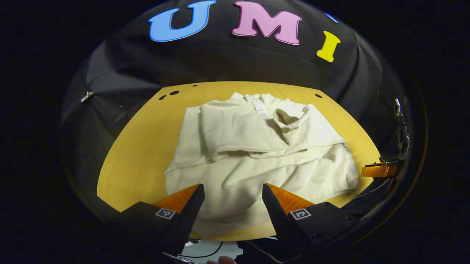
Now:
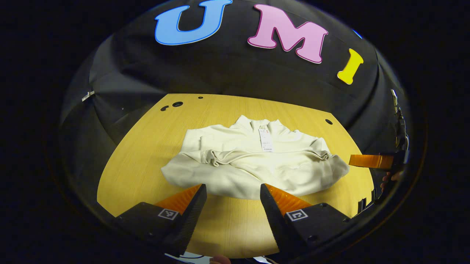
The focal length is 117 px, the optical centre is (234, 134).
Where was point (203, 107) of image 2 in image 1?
[198, 93]
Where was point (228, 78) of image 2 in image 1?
[218, 65]
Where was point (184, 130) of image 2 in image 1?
[183, 110]
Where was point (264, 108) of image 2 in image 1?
[255, 88]
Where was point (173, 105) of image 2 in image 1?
[170, 94]
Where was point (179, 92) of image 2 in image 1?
[174, 84]
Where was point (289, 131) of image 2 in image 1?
[280, 100]
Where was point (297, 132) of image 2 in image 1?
[287, 100]
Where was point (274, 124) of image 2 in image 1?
[265, 96]
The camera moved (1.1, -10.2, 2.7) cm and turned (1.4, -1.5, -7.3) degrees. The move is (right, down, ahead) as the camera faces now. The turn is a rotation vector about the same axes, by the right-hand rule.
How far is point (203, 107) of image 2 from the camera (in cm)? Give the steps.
In image 1: (198, 93)
Lens distortion: too large to triangulate
Depth ≈ 50.3 cm
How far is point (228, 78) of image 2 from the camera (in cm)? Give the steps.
In image 1: (218, 65)
Lens distortion: too large to triangulate
Depth ≈ 49.8 cm
